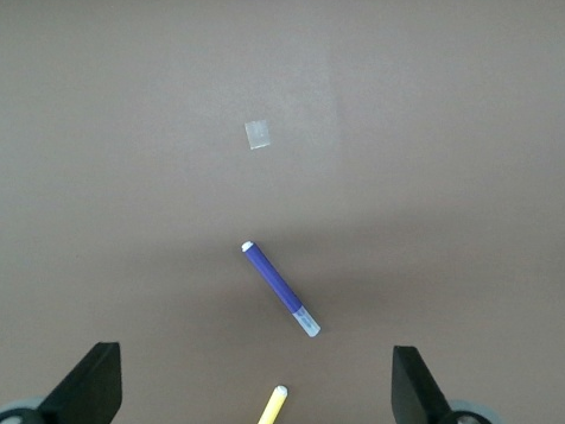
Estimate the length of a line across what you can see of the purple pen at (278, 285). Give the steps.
Physical size ≈ 13.5 cm
Endpoints: (245, 242), (316, 333)
Size in the image = √((316 − 245)² + (333 − 242)²) = 115 px
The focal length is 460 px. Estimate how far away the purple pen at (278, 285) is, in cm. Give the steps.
Depth = focal length × physical size ÷ size in the image = 460 × 13.5 ÷ 115 = 54.0 cm
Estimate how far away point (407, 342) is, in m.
0.54
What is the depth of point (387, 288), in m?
0.53
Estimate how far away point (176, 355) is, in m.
0.54
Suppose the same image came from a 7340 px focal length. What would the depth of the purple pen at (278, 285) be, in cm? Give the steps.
Depth = focal length × physical size ÷ size in the image = 7340 × 13.5 ÷ 115 = 861.7 cm
